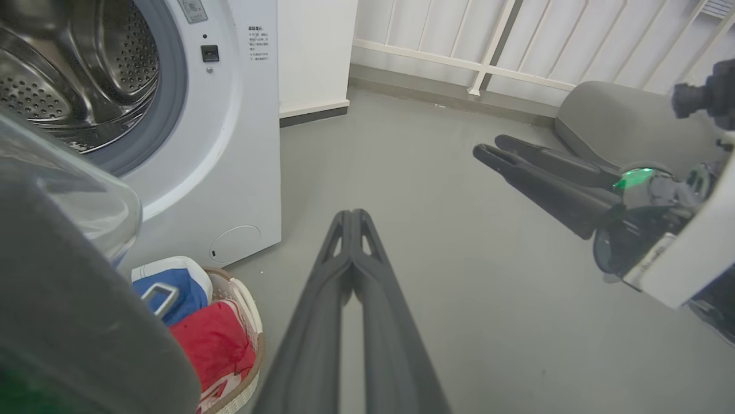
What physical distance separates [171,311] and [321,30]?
1058 mm

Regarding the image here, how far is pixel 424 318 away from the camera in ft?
2.17

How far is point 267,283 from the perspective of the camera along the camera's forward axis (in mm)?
669

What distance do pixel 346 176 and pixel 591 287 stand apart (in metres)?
0.84

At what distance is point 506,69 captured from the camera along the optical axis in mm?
1791

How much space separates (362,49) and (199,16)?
1.66 metres

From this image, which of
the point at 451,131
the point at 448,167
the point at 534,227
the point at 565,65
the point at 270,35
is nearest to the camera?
the point at 270,35

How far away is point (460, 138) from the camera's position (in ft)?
4.64

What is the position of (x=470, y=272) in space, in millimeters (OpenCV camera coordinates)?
(297, 206, 790)

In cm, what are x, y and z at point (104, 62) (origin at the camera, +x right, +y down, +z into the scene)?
(-57.5, -30.3, 59.9)

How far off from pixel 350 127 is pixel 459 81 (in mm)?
1030

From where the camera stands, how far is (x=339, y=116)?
1388 mm

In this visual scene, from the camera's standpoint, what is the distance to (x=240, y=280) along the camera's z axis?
2.175ft

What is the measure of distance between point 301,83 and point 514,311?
1.09 metres

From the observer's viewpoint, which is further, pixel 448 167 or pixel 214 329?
pixel 448 167

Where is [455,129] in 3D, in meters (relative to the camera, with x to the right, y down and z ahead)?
(0.481, -0.371, 1.503)

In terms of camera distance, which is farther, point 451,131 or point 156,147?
point 451,131

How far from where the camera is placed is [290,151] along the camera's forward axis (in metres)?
1.09

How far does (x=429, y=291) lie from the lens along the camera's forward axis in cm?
72.0

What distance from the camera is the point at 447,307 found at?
2.267ft

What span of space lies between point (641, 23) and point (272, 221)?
2184 mm

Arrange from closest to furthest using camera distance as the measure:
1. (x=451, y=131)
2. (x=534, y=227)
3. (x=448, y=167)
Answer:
1. (x=534, y=227)
2. (x=448, y=167)
3. (x=451, y=131)
